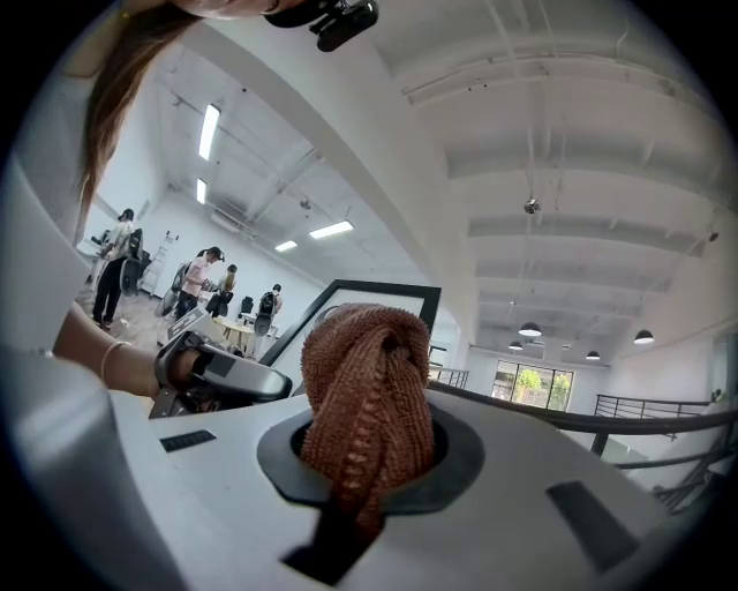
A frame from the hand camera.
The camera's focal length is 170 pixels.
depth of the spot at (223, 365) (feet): 0.4
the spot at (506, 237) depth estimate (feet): 9.6
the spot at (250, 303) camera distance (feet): 18.7
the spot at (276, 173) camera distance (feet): 9.7
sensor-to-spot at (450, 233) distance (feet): 8.4
